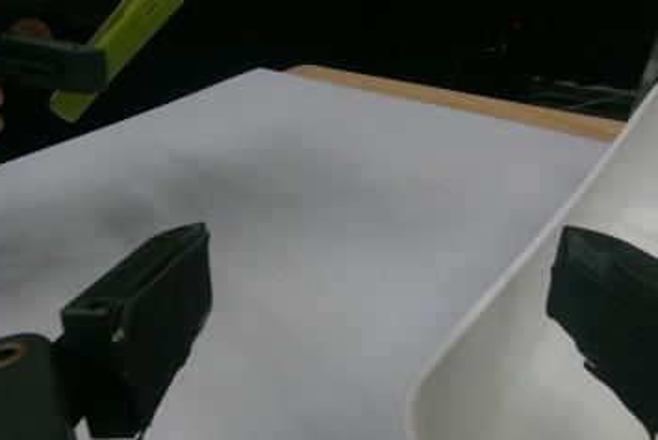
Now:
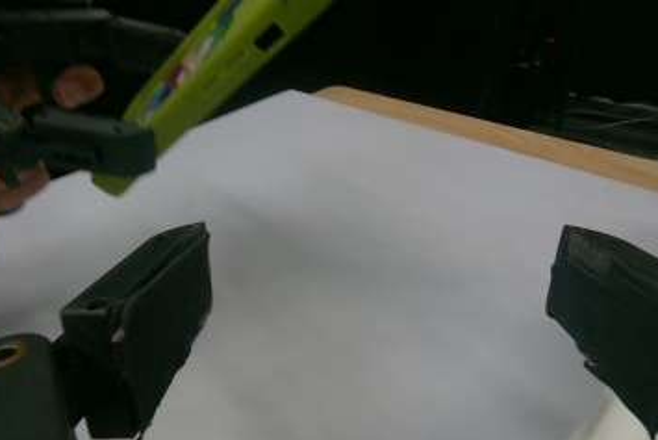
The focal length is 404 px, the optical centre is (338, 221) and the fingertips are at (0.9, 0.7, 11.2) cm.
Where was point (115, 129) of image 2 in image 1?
[73, 48]
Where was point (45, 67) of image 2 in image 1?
[2, 15]
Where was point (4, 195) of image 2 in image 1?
out of view
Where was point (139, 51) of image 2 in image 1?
[87, 6]
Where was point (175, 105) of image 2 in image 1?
[122, 28]
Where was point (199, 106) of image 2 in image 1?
[141, 31]
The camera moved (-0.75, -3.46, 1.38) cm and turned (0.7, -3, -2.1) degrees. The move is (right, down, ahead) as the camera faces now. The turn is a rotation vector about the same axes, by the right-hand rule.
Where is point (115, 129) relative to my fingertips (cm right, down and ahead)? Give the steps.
Same point in image 1: (73, 48)
Lens distortion: small
Corrected for the turn = (73, 48) rotated by (-0.7, 3, 2.1) degrees = (110, 50)
Shift in y = 50 - 129 = -79 px
Pixels from centre = 50 - 221 = -171 px
Depth = (focal length * move down - pixels from centre * move ahead) / shift = (404 * (-3.46) - (-171) * 1.38) / (-79) = (-1397.84 - (-235.98)) / (-79) = -1161.86 / (-79) = 14.7 cm
Right of the camera = (x - centre x) * depth / focal length = (115 - 338) * 14.7 / 404 = -8.1 cm
Down from the camera = (y - centre y) * depth / focal length = (129 - 221) * 14.7 / 404 = -3.3 cm
From the fingertips = (right, down, depth) - fingertips = (-8.1, -3.3, 14.7) - (0.9, 0.7, 11.2) = (-9.0, -4.0, 3.5) cm
If I closed now, would that point be between the fingertips? no
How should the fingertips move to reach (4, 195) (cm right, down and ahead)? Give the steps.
Same point in image 1: out of view, so can't triangulate
Estimated depth ≈ 21.3 cm
Right of the camera ≈ -17.8 cm
Down from the camera ≈ -1.4 cm
From the fingertips = (right, down, depth) - fingertips = (-17.8, -1.4, 21.3) - (0.9, 0.7, 11.2) = (-18.7, -2.1, 10.1) cm
If I closed now, would that point be between the fingertips? no
